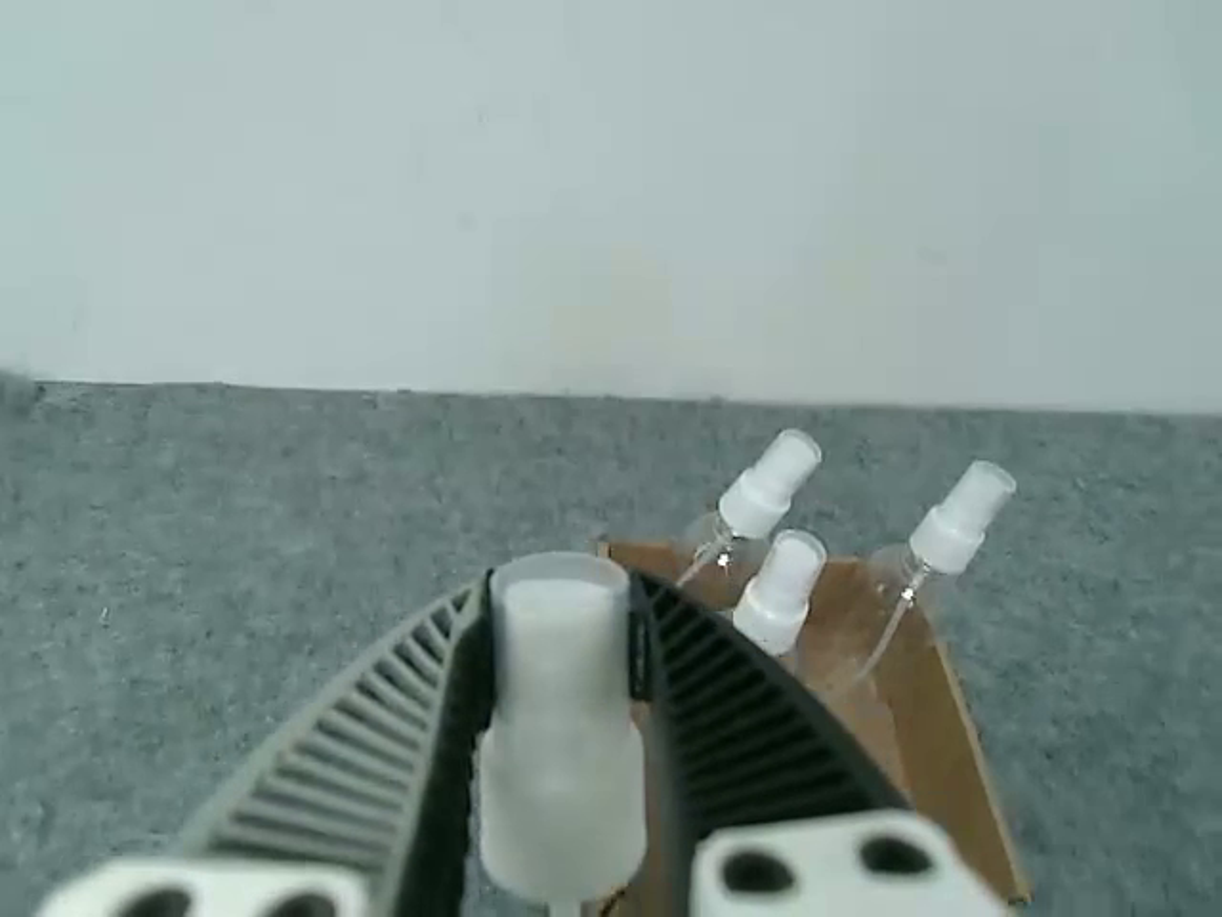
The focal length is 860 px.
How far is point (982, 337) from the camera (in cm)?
53.7
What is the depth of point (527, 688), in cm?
12.3
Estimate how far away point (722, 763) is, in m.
0.089
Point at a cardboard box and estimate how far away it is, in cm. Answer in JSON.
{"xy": [913, 726], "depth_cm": 40.5}
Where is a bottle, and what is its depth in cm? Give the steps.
Position in the image: (770, 612)
Edge pixels: (745, 589), (806, 604)
Apparent size = √((806 − 745)² + (604 − 589)²) = 63 px
Physical size ≈ 2.2 cm
Depth = focal length × physical size ÷ apparent size = 860 × 2.2 ÷ 63 = 30.0 cm
